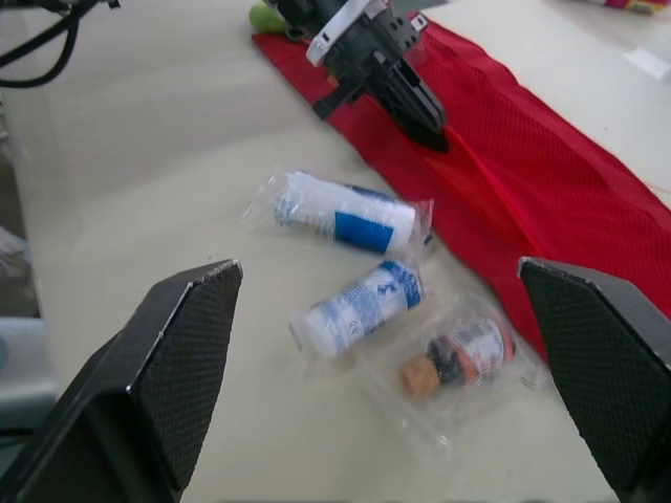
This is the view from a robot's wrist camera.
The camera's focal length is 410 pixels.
(1) Distance from the surface at 532,165 to the surface at 321,16, in inches? Reply in plain English.
Solution: The surface at 532,165 lies at a distance from the surface at 321,16 of about 7.5 inches.
(2) From the surface at 353,231, how far is the surface at 474,60, in inches? Reply in plain English.
Solution: The real-world distance between the surface at 353,231 and the surface at 474,60 is approximately 9.7 inches.
(3) Distance of the surface at 529,263 relative to the surface at 416,314, in inches? Reply in plain English.
Solution: The distance of the surface at 416,314 from the surface at 529,263 is about 5.9 inches.
(4) From the camera's point of view, which is nearer: the surface at 532,165 or the surface at 474,60? Reply in plain English.
Solution: Of the surface at 474,60 and the surface at 532,165, the one nearer the lens is the surface at 532,165.
(5) Determine whether the surface at 416,314 is located at a distance greater than 4 inches from the camera.
Solution: yes
(6) Along the viewing direction, how far away is the surface at 529,263, in inches? Reply in plain English.
Solution: The surface at 529,263 is at a depth of 3.8 inches.
